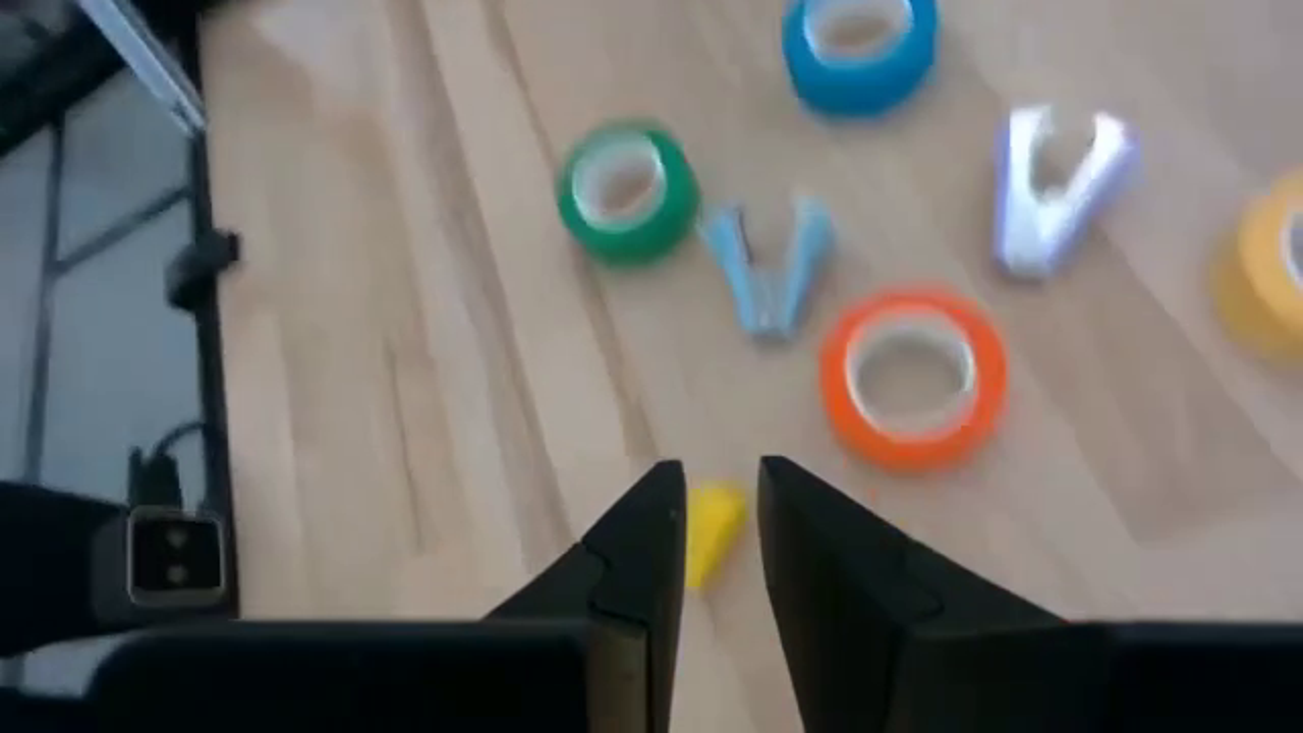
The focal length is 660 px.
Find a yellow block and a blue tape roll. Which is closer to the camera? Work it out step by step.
Yellow block: pixel (717, 499), depth ~ 23.7 cm
Blue tape roll: pixel (852, 82), depth ~ 27.1 cm
Compare the depths: 23.7 < 27.1
Closer to the camera: yellow block
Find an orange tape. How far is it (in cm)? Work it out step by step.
Location: (933, 446)
Opposite edges: (821, 380), (1006, 380)
Span in the image = 1006 - 821 = 185 px
Physical span ~ 6.0 cm
Distance = focal length * physical span / span in the image = 660 * 6.0 / 185 = 21.4 cm
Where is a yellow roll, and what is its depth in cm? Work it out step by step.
Location: (1259, 261)
Opposite edges: (1257, 200), (1257, 353)
Span in the image = 353 - 200 = 153 px
Physical span ~ 4.9 cm
Distance = focal length * physical span / span in the image = 660 * 4.9 / 153 = 21.1 cm
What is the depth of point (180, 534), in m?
0.319
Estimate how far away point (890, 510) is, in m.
0.238
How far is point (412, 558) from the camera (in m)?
0.303
